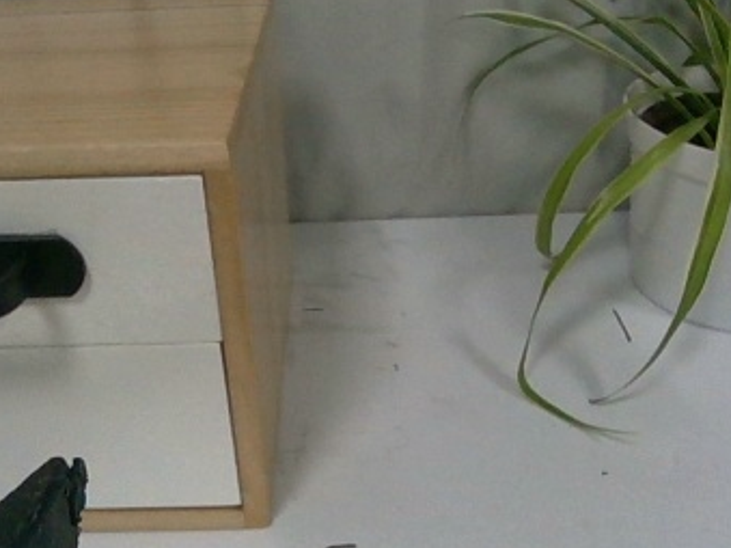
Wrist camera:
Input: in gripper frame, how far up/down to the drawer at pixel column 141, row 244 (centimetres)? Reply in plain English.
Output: The gripper's vertical error to the drawer at pixel column 141, row 244, expressed in its own frame, is 9.0 centimetres down.
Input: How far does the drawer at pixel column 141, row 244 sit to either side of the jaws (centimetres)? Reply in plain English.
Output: To be in line with the drawer at pixel column 141, row 244, the fingertips should slide 8.0 centimetres left.
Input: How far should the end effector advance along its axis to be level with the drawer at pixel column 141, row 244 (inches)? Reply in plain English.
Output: The forward distance from the fingertips along the gripper's pointing direction to the drawer at pixel column 141, row 244 is 8.7 inches.
